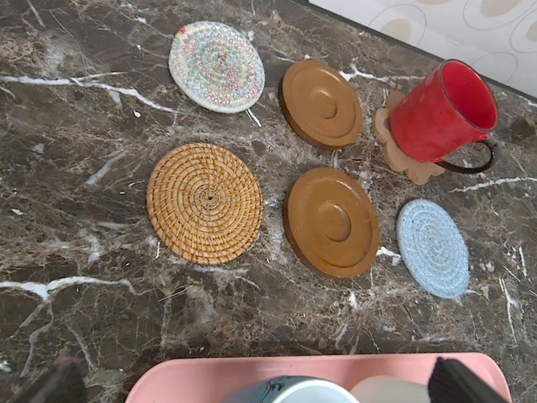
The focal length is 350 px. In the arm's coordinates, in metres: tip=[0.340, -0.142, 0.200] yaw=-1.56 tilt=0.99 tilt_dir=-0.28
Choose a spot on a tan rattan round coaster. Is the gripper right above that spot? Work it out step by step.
Tan rattan round coaster: pixel (204, 190)
Going straight down, the gripper lands at: (150, 377)
Gap right in the picture ≈ 0.031 m
Gap up in the picture ≈ 0.139 m
Picture right, in the arm's axes = (cos(yaw), sin(yaw)) = (cos(-1.56), sin(-1.56)) = (0.011, -1.000)
Picture up, in the arm's axes = (-sin(yaw), cos(yaw)) = (1.000, 0.011)
Move = gap right · picture right + gap up · picture up = 0.031 · (0.011, -1.000) + 0.139 · (1.000, 0.011) = (0.139, -0.029) m
New position = tip + move = (0.340, -0.142) + (0.139, -0.029) = (0.479, -0.171) m
Distance to move = √(0.139² + (-0.029)²) = 0.142 m
Lined up (within 0.02 m)? 0.142 ≥ 0.02, so no
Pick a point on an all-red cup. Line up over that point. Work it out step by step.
All-red cup: pixel (444, 116)
Going straight down, the gripper lands at: (150, 377)
Gap right in the picture ≈ 0.269 m
Gap up in the picture ≈ 0.230 m
Picture right, in the arm's axes = (cos(yaw), sin(yaw)) = (cos(-1.56), sin(-1.56)) = (0.011, -1.000)
Picture up, in the arm's axes = (-sin(yaw), cos(yaw)) = (1.000, 0.011)
Move = gap right · picture right + gap up · picture up = 0.269 · (0.011, -1.000) + 0.230 · (1.000, 0.011) = (0.233, -0.266) m
New position = tip + move = (0.340, -0.142) + (0.233, -0.266) = (0.573, -0.408) m
Distance to move = √(0.233² + (-0.266)²) = 0.354 m
Lined up to begin with (within 0.02 m)? 0.354 ≥ 0.02, so no
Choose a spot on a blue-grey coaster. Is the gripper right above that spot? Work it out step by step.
Blue-grey coaster: pixel (430, 240)
Going straight down, the gripper lands at: (150, 377)
Gap right in the picture ≈ 0.301 m
Gap up in the picture ≈ 0.127 m
Picture right, in the arm's axes = (cos(yaw), sin(yaw)) = (cos(-1.56), sin(-1.56)) = (0.011, -1.000)
Picture up, in the arm's axes = (-sin(yaw), cos(yaw)) = (1.000, 0.011)
Move = gap right · picture right + gap up · picture up = 0.301 · (0.011, -1.000) + 0.127 · (1.000, 0.011) = (0.130, -0.300) m
New position = tip + move = (0.340, -0.142) + (0.130, -0.300) = (0.470, -0.442) m
Distance to move = √(0.130² + (-0.300)²) = 0.327 m
Lined up (within 0.02 m)? 0.327 ≥ 0.02, so no
